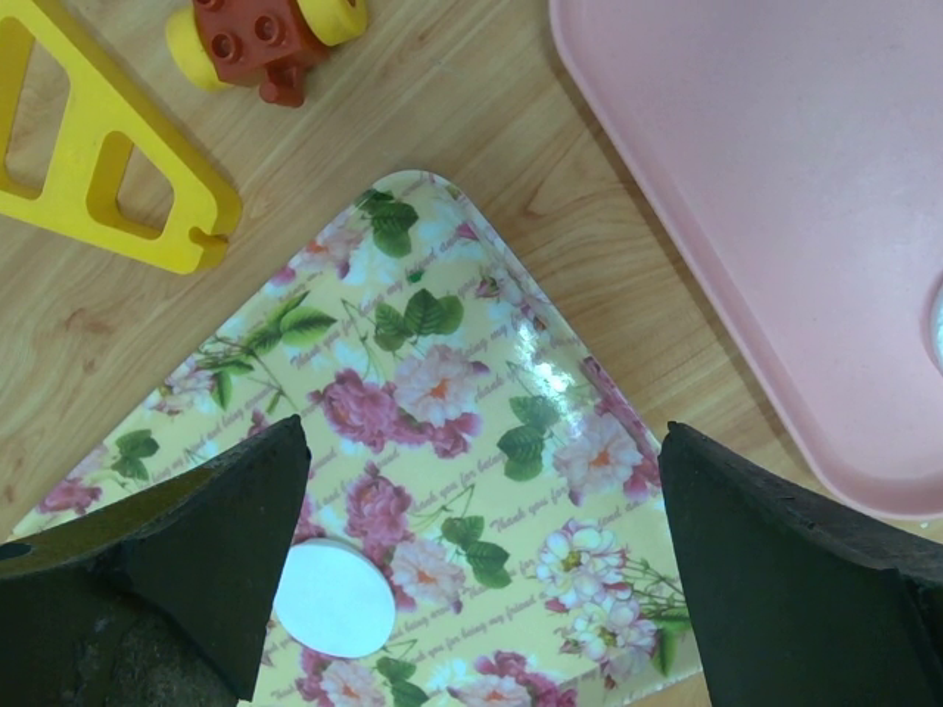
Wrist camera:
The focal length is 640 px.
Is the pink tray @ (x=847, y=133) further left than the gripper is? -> no
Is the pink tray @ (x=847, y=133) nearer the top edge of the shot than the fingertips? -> Yes.
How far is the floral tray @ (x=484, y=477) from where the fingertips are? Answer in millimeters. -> The gap is 104 millimeters.
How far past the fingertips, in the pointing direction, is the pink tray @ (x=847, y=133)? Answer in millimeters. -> Still 94 millimeters.
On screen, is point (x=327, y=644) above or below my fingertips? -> In the frame, point (x=327, y=644) is below the fingertips.
